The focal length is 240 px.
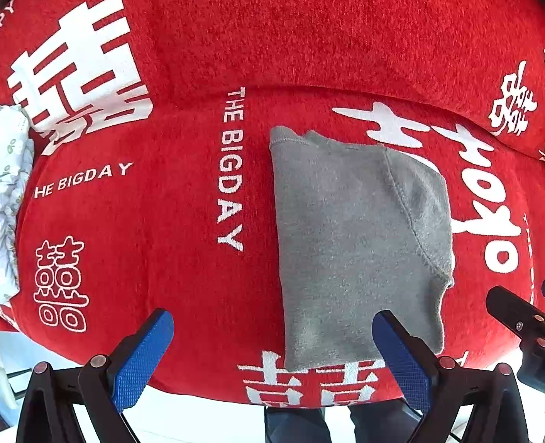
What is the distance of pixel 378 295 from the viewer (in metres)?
0.231

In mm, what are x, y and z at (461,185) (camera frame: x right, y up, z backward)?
(321, 69, -312)

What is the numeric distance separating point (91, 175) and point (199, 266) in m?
0.297

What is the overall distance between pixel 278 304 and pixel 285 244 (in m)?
0.078

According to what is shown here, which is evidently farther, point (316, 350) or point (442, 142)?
point (442, 142)

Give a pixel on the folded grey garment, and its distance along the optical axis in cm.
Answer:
[351,245], 24.1 cm

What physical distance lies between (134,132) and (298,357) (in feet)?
1.566

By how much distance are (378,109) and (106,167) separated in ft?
1.655

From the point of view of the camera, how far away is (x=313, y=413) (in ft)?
1.114

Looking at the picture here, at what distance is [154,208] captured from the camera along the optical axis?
0.346 m

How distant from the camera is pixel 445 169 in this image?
0.321m

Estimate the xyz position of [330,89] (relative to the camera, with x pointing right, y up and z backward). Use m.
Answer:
(0.105, 0.243, -0.381)

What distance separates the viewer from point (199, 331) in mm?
283

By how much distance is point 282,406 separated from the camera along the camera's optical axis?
0.284 m

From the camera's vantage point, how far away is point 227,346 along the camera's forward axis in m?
0.275

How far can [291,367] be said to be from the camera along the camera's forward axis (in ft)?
0.749

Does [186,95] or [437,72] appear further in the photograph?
[186,95]
